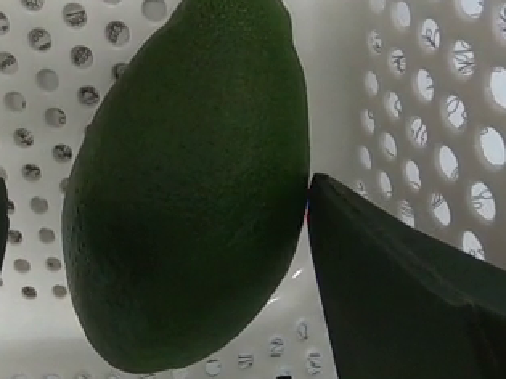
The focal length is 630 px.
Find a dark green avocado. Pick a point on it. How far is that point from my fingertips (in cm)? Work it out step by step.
Where the fingertips would meet: at (156, 194), depth: about 14.9 cm
Dark green avocado: at (190, 174), depth: about 12.7 cm
Ahead = object depth - fingertip depth = 12.7 - 14.9 = -2.2 cm
Right of the fingertips: about 0.7 cm
Down from the fingertips: about -0.7 cm
Straight-line distance = sqrt(ahead^2 + right^2 + down^2) = sqrt((-2.2)^2 + 0.7^2 + (-0.7)^2) = 2.4 cm
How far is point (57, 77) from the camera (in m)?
0.179
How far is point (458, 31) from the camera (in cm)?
11.7
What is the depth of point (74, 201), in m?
0.145
